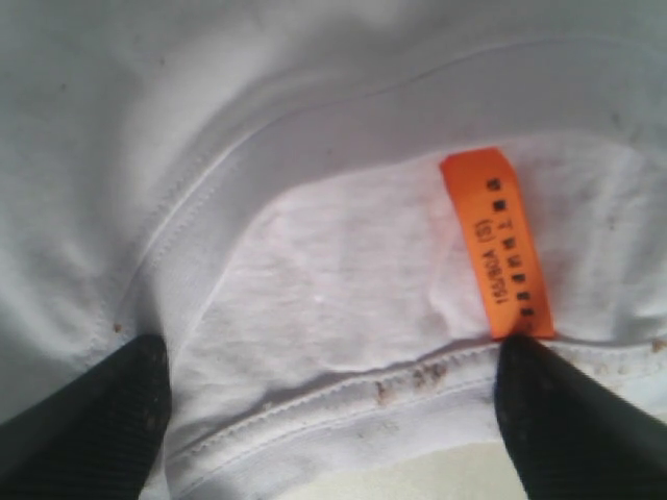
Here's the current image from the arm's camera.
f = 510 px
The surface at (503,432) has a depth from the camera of 116 millimetres.
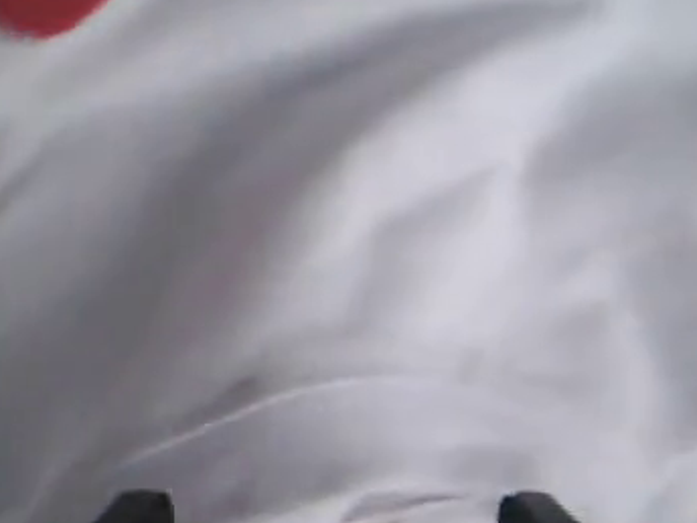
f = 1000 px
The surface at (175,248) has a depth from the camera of 190 millimetres.
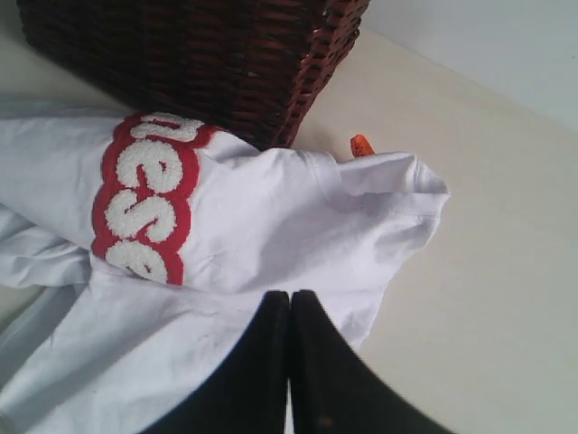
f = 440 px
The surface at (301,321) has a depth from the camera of 97 millimetres.
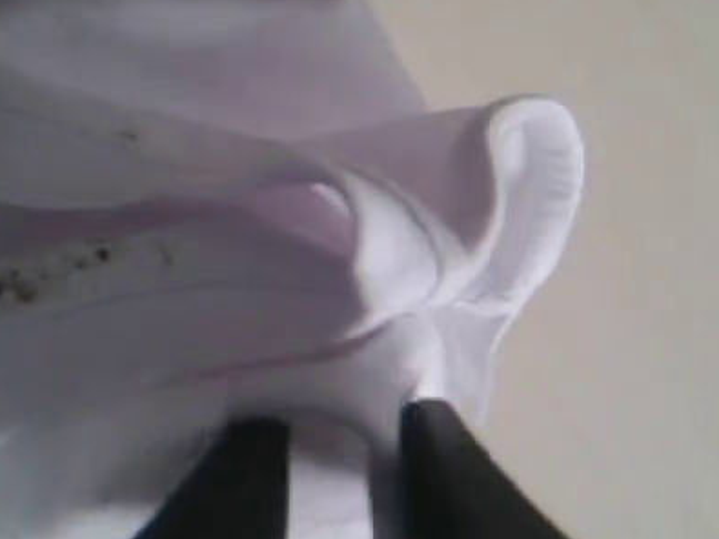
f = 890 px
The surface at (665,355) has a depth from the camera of 326 millimetres.
